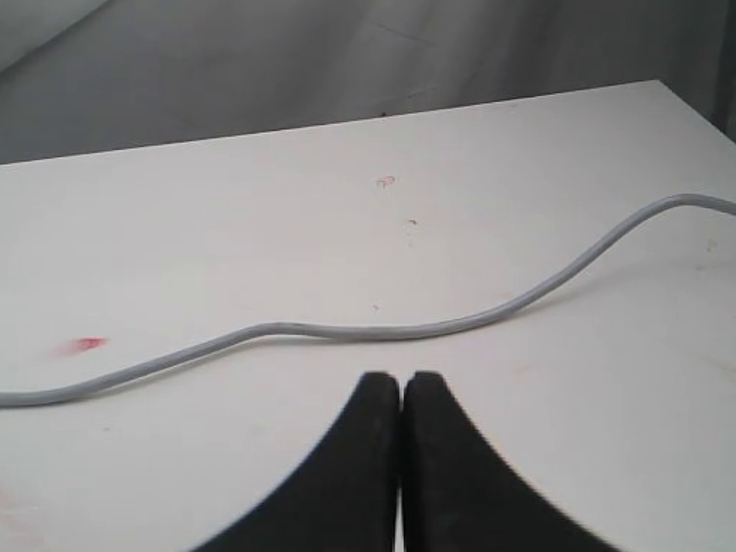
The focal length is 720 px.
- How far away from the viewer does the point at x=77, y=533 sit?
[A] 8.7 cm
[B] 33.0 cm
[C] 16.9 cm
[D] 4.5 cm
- B
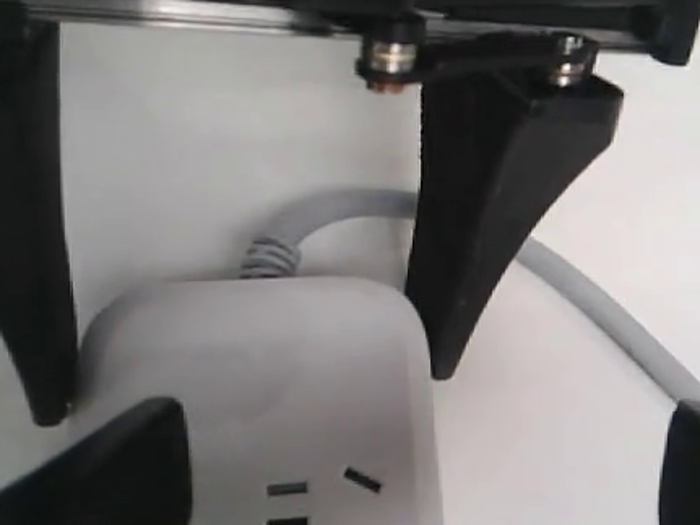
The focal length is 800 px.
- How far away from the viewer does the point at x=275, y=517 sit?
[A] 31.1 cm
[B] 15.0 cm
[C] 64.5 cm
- B
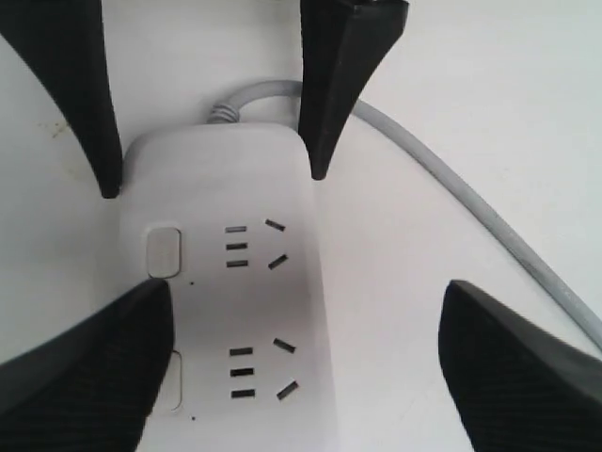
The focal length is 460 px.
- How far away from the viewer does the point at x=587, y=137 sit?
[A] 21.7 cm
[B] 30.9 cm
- A
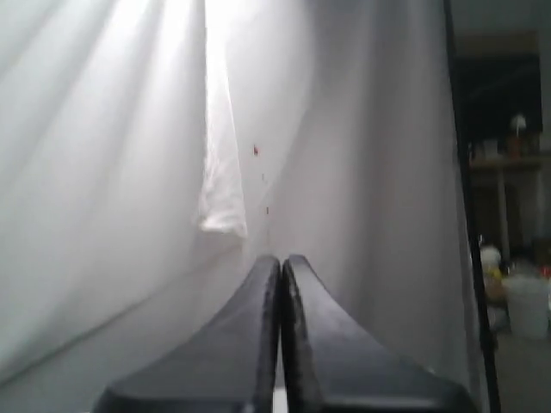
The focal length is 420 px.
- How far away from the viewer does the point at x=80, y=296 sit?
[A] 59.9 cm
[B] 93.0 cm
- B
